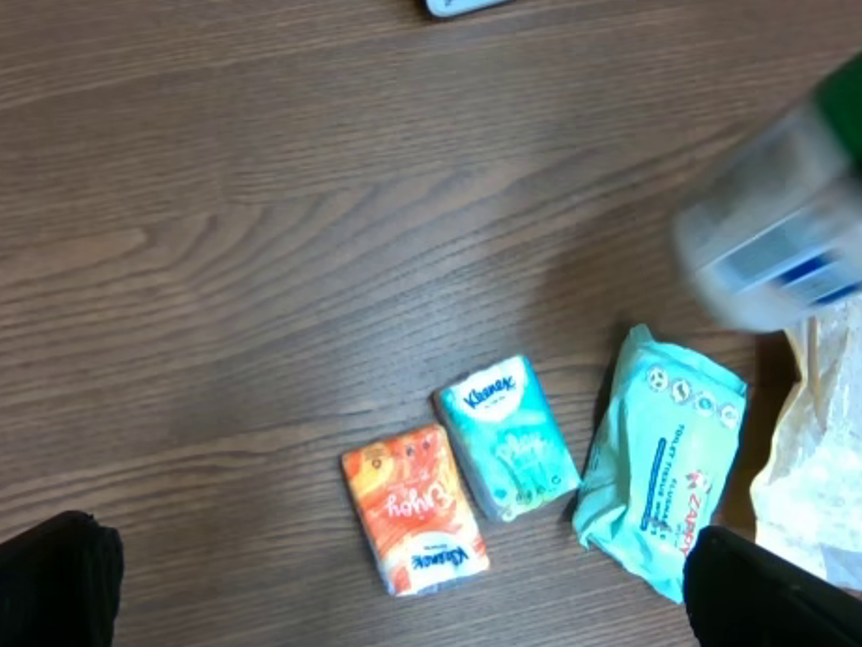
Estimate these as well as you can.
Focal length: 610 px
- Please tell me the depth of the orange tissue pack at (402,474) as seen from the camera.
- ~11.5 inches
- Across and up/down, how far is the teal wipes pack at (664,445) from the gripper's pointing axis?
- 5.4 inches to the right, then 4.6 inches down
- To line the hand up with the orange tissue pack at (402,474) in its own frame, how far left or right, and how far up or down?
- 0.1 inches to the right, then 4.6 inches down
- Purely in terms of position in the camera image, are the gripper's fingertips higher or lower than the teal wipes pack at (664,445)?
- Lower
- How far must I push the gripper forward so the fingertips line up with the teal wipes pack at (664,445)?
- ~7.3 inches
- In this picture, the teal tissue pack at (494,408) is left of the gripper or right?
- Right
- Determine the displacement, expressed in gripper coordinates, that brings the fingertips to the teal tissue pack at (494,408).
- 1.9 inches to the right, then 3.7 inches down, then 7.3 inches forward
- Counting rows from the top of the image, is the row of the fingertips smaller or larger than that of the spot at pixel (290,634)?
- Smaller
